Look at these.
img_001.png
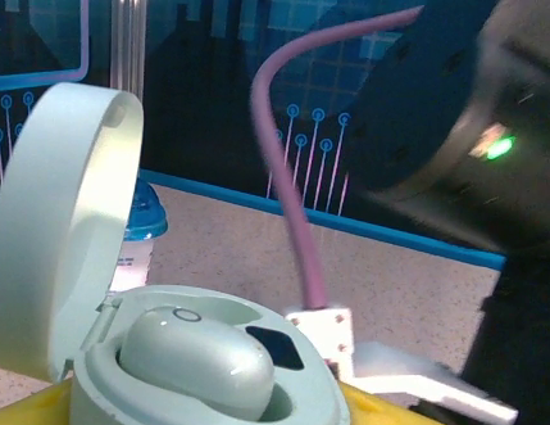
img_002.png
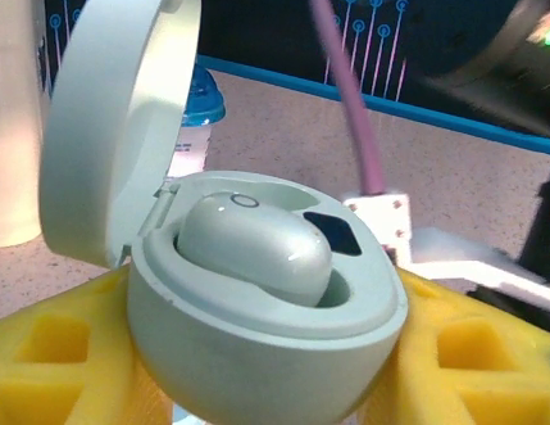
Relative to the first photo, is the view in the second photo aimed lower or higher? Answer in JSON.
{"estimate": "lower"}
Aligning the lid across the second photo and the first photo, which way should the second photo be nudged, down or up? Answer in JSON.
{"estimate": "down"}
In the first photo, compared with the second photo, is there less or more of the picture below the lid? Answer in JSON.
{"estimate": "less"}
